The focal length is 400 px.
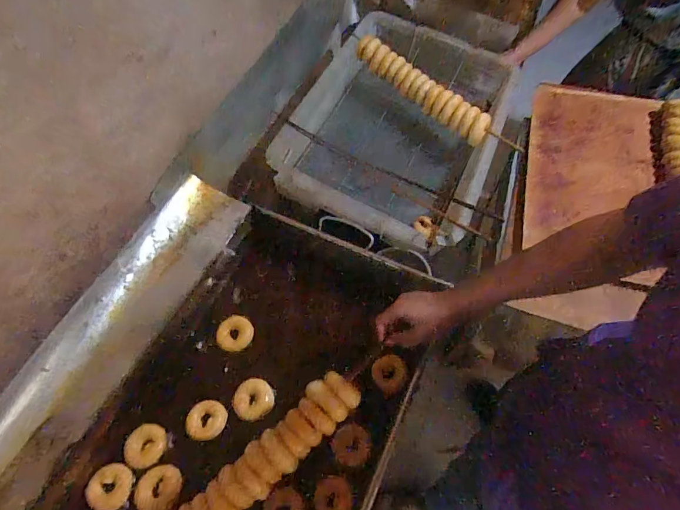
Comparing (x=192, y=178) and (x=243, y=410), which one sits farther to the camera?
(x=192, y=178)

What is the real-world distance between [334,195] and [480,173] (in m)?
0.40

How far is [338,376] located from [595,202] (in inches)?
30.31

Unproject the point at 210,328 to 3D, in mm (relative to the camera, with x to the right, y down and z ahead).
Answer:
(-274, 154, 854)

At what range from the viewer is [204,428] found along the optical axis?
780mm

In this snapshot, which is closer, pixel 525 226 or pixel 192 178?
pixel 192 178

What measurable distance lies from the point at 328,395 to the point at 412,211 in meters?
0.56

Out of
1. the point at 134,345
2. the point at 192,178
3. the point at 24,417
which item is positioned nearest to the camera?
the point at 24,417

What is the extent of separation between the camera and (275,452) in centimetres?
65.7

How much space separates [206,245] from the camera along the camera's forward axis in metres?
0.87

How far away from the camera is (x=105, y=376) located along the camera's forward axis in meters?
0.75

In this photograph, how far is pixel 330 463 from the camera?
2.435 ft

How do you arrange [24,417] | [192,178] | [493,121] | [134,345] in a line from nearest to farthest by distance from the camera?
[24,417] → [134,345] → [192,178] → [493,121]

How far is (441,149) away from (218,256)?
0.63m

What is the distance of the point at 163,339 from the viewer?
2.660 ft

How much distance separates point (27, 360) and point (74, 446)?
0.584 ft

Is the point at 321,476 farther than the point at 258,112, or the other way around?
the point at 258,112

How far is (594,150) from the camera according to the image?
1.10 metres

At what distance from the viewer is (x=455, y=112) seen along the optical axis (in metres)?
1.03

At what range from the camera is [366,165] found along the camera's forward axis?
3.447 feet

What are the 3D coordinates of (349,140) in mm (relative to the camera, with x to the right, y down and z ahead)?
(25, -291, 1022)

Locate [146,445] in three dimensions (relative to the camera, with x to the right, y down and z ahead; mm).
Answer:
(-367, 362, 768)

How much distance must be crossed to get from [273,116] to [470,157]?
515 millimetres
